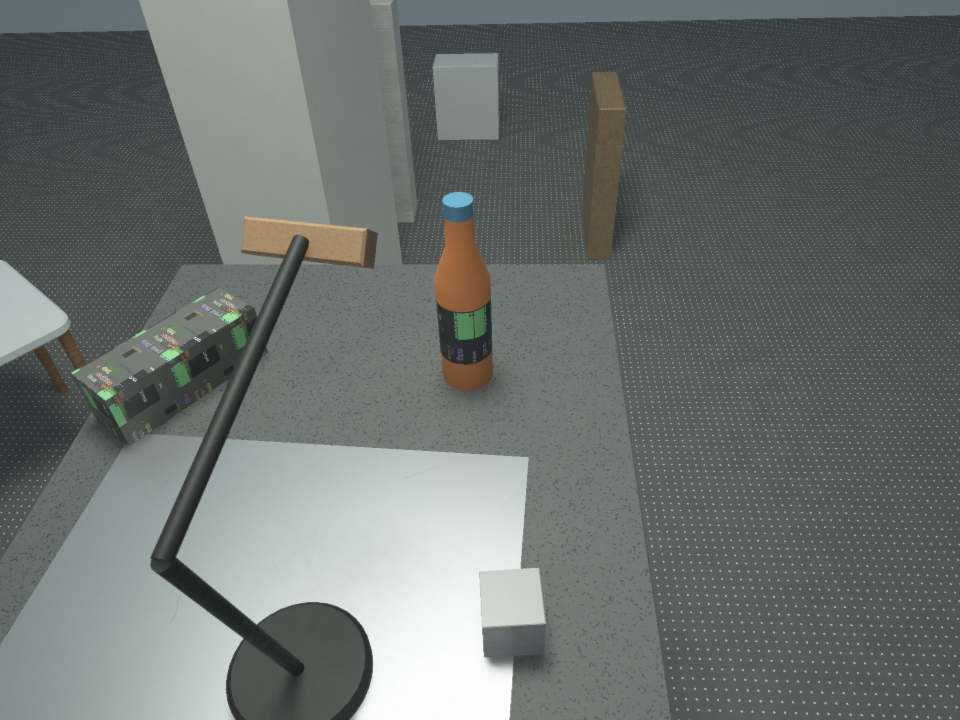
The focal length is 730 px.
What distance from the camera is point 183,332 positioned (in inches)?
32.39

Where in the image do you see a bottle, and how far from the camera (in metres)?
(463, 300), 0.756 metres

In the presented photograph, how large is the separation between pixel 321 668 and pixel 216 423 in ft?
0.884

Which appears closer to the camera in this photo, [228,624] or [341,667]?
[228,624]

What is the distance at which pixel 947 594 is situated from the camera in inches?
62.41

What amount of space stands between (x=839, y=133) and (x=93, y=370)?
3.376 meters

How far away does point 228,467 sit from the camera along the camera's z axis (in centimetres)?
76.5

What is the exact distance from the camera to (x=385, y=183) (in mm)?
2131

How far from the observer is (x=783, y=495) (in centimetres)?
179.6

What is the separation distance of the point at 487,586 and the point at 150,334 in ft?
1.609

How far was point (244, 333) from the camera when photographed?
85.8cm

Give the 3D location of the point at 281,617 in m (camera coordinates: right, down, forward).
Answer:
(-0.168, 0.218, 0.616)

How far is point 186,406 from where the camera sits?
2.731ft

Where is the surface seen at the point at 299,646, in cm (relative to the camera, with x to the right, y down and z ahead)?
(-14.8, 23.5, 59.6)

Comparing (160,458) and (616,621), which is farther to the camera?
(160,458)

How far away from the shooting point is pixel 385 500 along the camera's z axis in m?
0.727

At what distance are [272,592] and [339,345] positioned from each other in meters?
0.342

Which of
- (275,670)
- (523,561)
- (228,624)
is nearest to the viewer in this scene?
(228,624)
